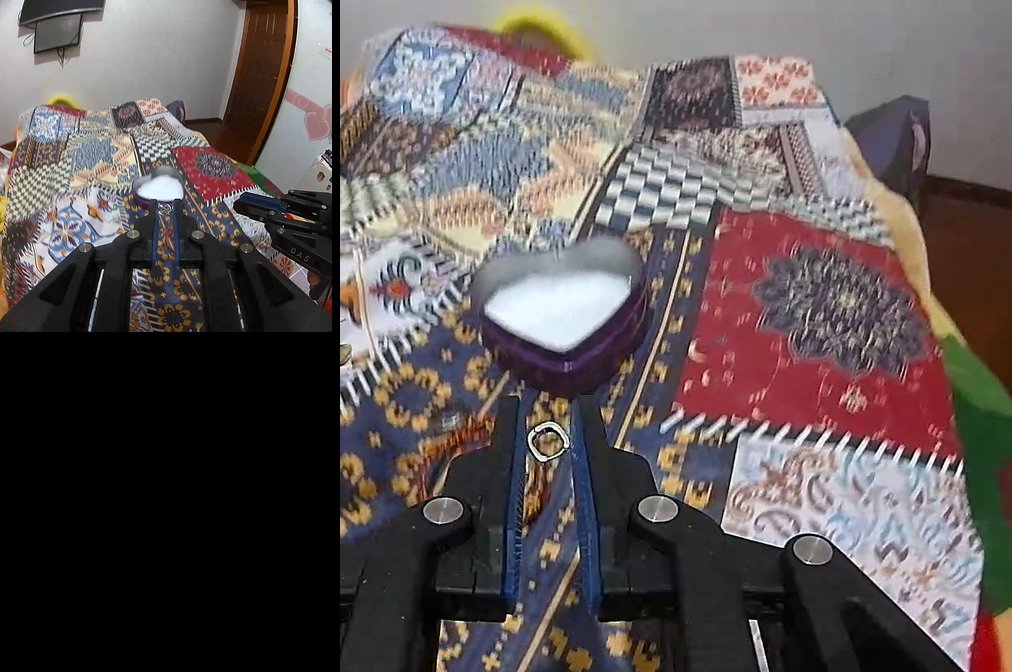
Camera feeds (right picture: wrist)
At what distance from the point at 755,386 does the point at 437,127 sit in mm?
522

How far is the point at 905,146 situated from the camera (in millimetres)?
1237

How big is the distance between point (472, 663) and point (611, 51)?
149.8 cm

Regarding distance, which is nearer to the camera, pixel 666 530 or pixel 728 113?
pixel 666 530

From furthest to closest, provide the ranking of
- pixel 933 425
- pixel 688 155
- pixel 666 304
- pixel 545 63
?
pixel 545 63
pixel 688 155
pixel 666 304
pixel 933 425

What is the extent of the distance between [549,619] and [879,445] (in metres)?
0.162

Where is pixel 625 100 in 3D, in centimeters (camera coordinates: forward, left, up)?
(70.9, 6.2, 35.8)

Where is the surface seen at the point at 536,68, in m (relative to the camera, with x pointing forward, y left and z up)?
(0.686, 0.201, 0.421)

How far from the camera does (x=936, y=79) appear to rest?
4.400ft

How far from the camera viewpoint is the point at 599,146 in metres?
0.425

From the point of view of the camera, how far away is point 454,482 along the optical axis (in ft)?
0.278

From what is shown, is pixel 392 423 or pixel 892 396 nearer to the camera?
pixel 392 423

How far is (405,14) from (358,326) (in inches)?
56.78

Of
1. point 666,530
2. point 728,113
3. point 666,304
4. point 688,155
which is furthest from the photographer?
point 728,113

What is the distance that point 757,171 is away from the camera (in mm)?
547

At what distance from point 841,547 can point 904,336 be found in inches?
5.76

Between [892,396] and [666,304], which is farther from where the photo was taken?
[666,304]

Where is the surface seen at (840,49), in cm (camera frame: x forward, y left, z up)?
(129.4, -55.3, 82.3)

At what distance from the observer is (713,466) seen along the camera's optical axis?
0.214 meters

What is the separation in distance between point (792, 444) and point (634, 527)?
155 mm

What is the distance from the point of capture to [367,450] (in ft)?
0.648

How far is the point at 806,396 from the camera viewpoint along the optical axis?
0.801 feet

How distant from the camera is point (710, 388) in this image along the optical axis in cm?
25.0
